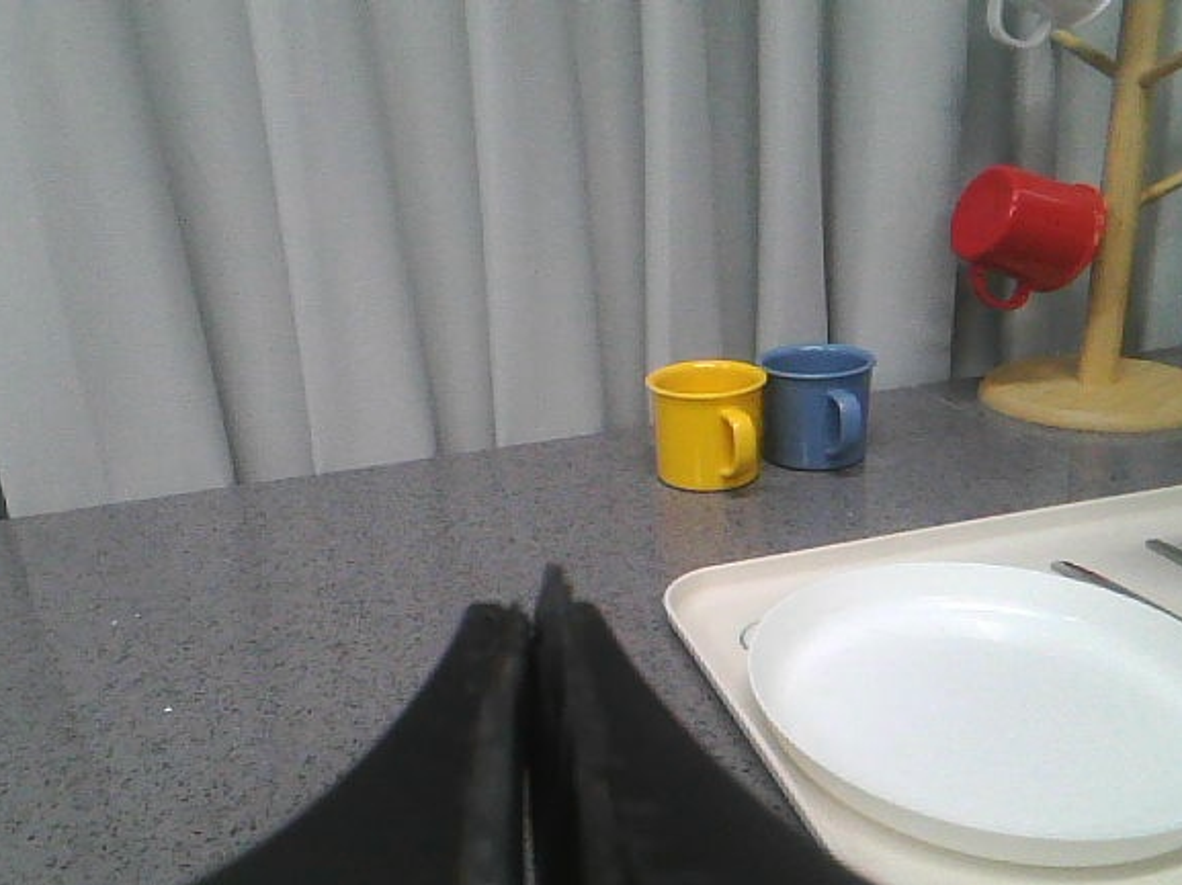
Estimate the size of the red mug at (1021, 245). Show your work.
True size ≈ 9.7 cm
Edge pixels: (1005, 309), (1040, 174)
Apparent size = √((1040 - 1005)² + (309 - 174)²) = 139 px
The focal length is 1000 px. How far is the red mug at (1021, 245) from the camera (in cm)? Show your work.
Depth = focal length × true size / apparent size = 1000 × 9.7 / 139 = 69.8 cm
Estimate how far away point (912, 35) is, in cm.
72.7
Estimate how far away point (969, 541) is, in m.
0.551
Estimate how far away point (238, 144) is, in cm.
67.4
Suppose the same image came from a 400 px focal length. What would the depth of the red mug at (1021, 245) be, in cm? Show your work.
Depth = focal length × true size / apparent size = 400 × 9.7 / 139 = 27.9 cm
